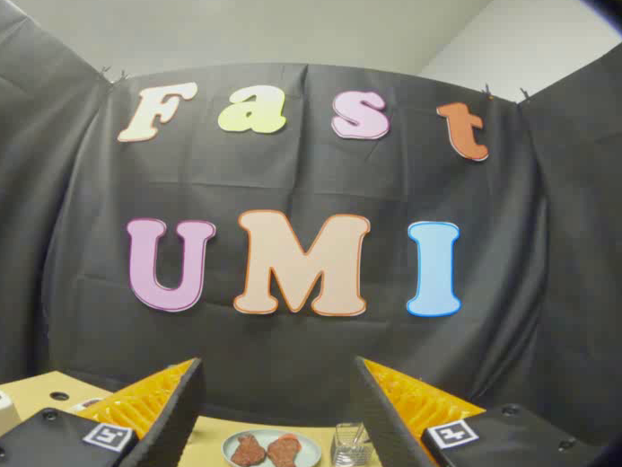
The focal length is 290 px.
From the camera's point of view, is the point at (221,53) more than 300 cm away? Answer: No
From the camera's point of view, is the pale round plate seen at (271,453) more than 19 cm away? Answer: Yes
From the camera's point of view, is the point at (378,195) more than 37 cm away? Answer: Yes
From the camera's point of view, is the point at (292,335) more than 200 cm away? Answer: No
